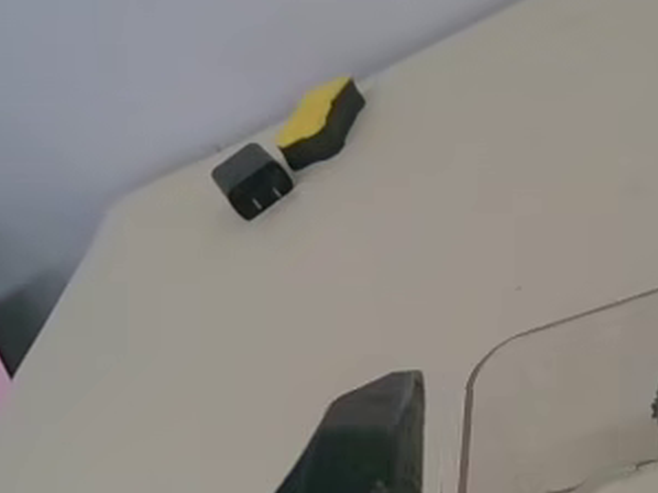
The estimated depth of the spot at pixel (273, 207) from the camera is 0.630 m.
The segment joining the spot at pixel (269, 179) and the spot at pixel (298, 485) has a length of 0.548 m.
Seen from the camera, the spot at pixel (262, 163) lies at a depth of 0.617 m.
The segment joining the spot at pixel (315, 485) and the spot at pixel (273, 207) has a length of 0.560 m.
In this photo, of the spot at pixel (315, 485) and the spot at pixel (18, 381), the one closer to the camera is the spot at pixel (315, 485).
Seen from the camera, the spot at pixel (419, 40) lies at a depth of 0.696 m.
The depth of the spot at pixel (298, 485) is 0.074 m.
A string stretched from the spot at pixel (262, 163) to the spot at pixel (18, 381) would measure 0.235 m.
